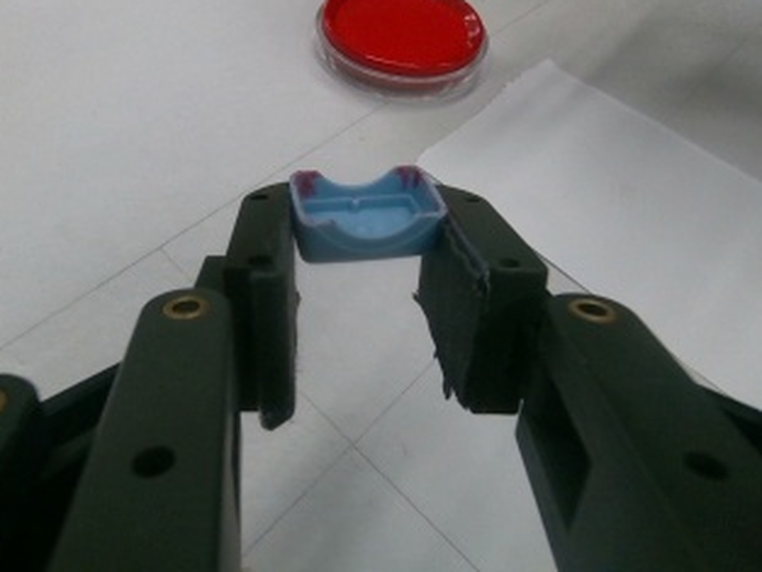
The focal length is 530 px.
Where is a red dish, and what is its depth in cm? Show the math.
Pixel: (405, 32)
Opposite edges: (320, 40), (485, 40)
Size in pixels = 485 - 320 = 165 px
True size ≈ 7.5 cm
Distance = focal length × true size / size in pixels = 530 × 7.5 / 165 = 24.1 cm
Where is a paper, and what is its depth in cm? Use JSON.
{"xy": [646, 220], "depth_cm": 20.3}
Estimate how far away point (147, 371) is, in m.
0.063
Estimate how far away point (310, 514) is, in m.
0.136
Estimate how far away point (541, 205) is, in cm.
20.3
